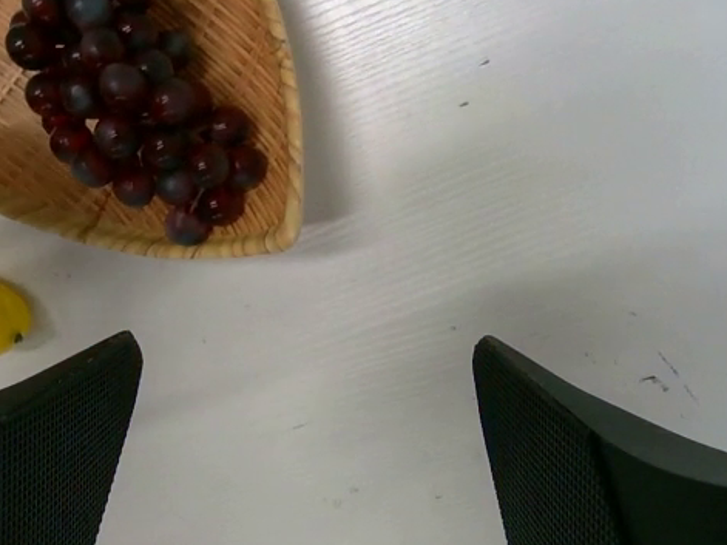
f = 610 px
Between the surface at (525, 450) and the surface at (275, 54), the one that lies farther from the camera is the surface at (275, 54).
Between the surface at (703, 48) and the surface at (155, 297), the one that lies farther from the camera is the surface at (155, 297).
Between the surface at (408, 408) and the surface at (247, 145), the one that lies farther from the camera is the surface at (408, 408).
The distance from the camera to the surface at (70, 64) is 0.264 meters.
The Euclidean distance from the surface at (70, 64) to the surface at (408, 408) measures 0.250 meters.
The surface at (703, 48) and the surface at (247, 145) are 0.217 meters apart.
